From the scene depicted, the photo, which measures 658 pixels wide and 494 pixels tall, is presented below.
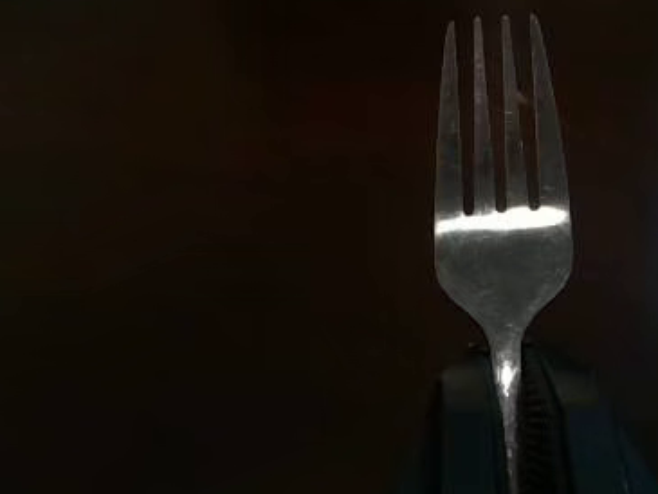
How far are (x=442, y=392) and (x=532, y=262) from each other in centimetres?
3.7

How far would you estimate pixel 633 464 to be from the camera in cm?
7.7

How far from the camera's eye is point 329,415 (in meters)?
0.209

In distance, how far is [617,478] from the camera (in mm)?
74

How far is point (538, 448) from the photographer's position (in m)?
0.084

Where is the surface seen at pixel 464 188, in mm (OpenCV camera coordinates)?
(25, -11, 134)

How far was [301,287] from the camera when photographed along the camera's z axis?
256 mm

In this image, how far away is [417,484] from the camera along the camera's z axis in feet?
0.255

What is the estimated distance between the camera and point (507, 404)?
3.96 inches

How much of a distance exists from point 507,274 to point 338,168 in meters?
0.203

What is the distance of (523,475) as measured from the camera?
0.086 m

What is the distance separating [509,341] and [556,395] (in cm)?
2.1

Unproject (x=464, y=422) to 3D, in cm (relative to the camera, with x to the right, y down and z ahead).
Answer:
(1.6, 2.0, 8.2)

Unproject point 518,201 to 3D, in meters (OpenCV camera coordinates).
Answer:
(0.034, -0.008, 0.126)

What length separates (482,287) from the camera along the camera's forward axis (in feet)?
0.381
